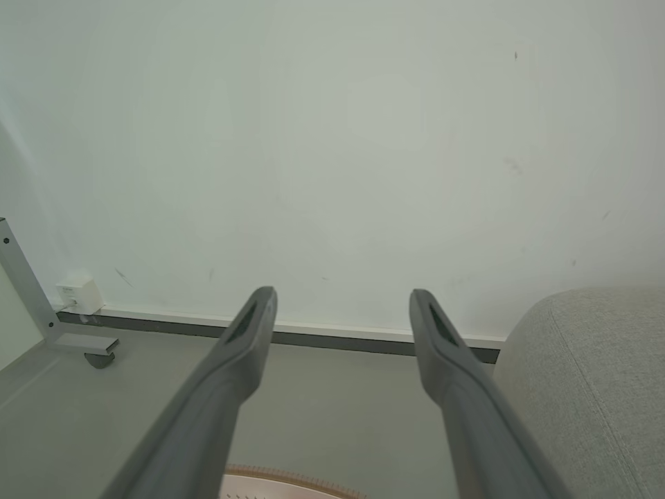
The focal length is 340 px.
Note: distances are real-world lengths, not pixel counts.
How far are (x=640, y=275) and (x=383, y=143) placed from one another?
1.714 feet

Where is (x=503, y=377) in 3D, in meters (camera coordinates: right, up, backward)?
(0.220, -0.164, -0.412)

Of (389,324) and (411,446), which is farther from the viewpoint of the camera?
(389,324)

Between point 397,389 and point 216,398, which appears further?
point 397,389

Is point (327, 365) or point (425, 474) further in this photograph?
point (327, 365)

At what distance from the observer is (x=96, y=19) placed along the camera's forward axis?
2.051 feet

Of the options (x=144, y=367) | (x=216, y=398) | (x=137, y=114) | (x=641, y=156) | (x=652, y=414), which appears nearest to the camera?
(x=216, y=398)

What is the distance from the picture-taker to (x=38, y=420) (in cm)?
69.3

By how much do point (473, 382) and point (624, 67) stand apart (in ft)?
2.03

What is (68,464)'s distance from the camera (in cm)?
59.6

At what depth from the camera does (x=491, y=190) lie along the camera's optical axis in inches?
22.83

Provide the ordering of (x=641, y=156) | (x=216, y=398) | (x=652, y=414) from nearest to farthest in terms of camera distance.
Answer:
(x=216, y=398) → (x=652, y=414) → (x=641, y=156)

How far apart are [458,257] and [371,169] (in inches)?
9.30

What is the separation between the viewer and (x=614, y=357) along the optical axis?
28.4 cm

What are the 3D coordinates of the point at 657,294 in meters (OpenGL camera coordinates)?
(0.355, -0.048, -0.340)

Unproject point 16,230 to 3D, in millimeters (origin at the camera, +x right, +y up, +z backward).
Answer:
(-829, 51, -899)

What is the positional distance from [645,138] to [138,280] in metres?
1.07

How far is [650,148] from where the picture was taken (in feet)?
1.61

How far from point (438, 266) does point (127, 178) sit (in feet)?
2.23

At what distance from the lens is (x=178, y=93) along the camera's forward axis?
0.65 meters

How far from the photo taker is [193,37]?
59.8cm

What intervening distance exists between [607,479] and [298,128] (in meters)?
0.61

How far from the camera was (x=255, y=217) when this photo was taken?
715 millimetres
